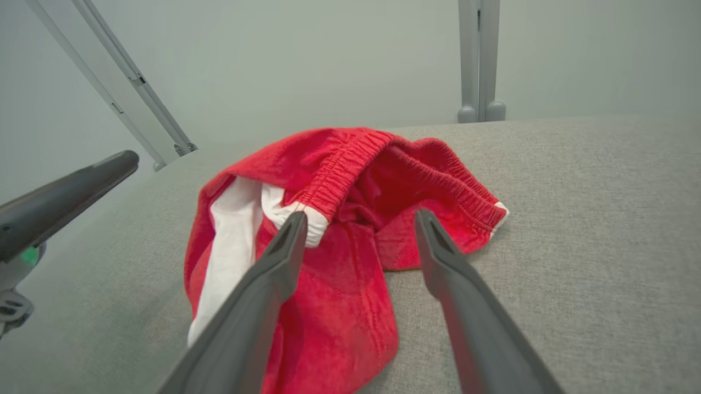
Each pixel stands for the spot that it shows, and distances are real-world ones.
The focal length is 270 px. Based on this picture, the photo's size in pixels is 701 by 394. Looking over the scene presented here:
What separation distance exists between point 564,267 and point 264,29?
2.326ft

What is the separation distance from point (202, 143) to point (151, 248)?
0.724 meters

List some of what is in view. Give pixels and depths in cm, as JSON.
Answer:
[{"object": "waistband", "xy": [340, 169], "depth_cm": 14.0}]

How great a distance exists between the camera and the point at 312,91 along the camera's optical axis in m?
0.682

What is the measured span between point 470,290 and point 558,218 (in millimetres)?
166

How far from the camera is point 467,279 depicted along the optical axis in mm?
77

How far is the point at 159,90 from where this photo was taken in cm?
83.5

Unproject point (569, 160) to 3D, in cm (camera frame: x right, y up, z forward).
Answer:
(19.3, 3.2, 23.3)

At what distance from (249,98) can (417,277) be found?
0.736 meters

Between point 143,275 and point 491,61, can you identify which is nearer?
point 143,275

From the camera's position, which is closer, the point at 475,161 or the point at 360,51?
the point at 475,161

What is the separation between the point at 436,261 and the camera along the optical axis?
0.280 feet

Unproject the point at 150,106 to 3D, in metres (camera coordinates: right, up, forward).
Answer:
(-0.642, 0.292, 0.849)

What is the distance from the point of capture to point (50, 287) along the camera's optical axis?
0.322 m

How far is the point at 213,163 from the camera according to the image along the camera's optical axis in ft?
1.490

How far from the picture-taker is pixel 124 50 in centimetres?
76.5

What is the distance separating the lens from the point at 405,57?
56.9 centimetres

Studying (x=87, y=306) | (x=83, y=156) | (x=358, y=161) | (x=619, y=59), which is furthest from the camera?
(x=83, y=156)
